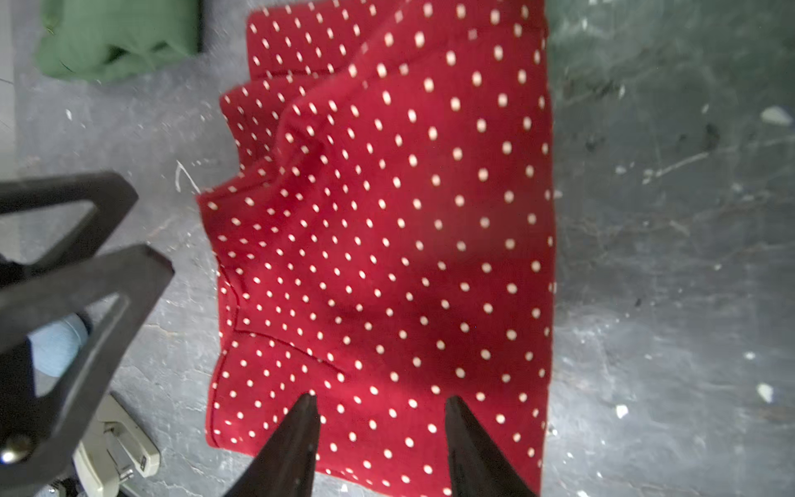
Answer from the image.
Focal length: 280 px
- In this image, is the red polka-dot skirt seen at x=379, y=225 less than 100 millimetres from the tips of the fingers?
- yep
